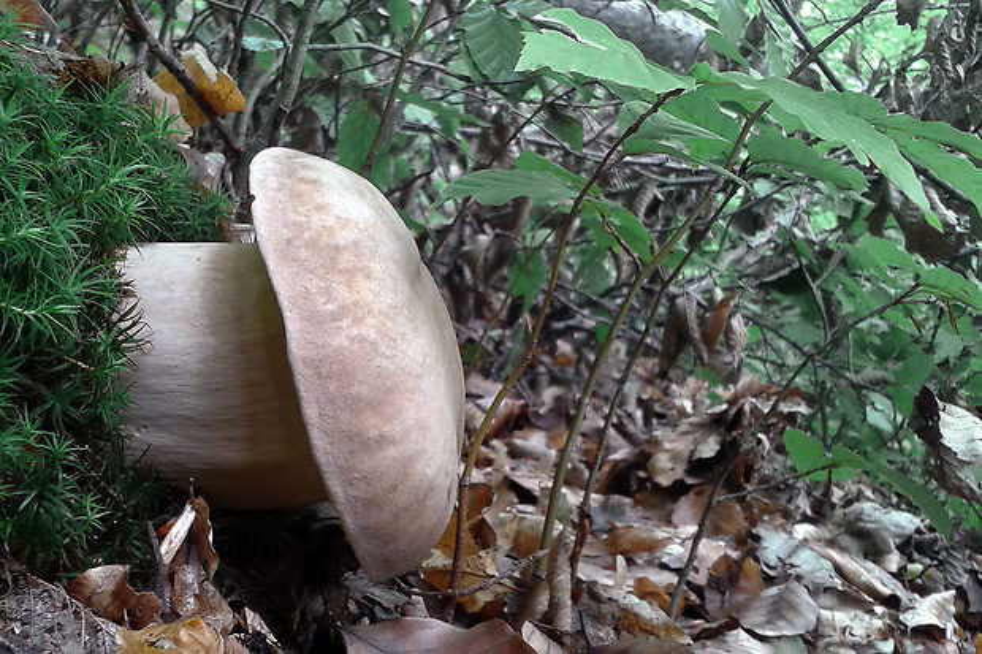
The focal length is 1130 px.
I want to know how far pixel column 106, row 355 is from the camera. Roughly 36.1 centimeters
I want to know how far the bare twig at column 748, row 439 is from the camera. Roughly 51.1 centimeters
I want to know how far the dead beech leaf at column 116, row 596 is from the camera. Roughly 34.4 centimeters
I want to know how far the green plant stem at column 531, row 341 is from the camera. Roughly 41.0 centimeters
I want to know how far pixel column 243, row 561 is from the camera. Roughly 41.9 centimeters
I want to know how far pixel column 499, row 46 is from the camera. Roughly 48.7 centimeters
